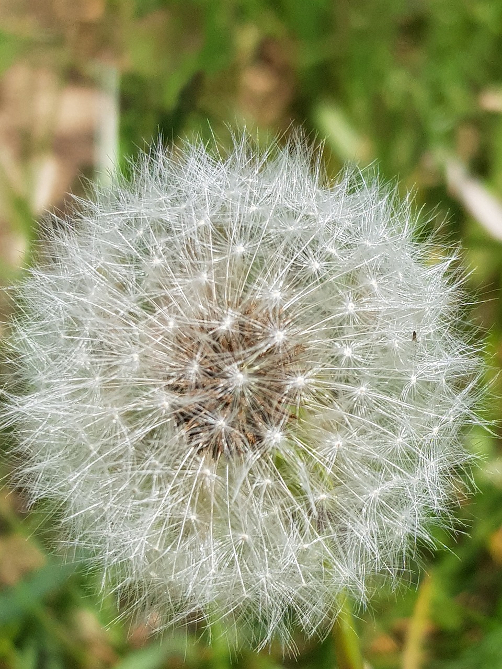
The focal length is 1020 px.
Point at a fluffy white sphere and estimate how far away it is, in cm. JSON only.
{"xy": [243, 388], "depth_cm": 8.7}
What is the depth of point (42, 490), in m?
0.098
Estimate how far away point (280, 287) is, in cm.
8.9
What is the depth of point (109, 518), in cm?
9.1
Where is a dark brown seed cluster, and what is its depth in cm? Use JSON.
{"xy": [236, 379], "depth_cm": 8.6}
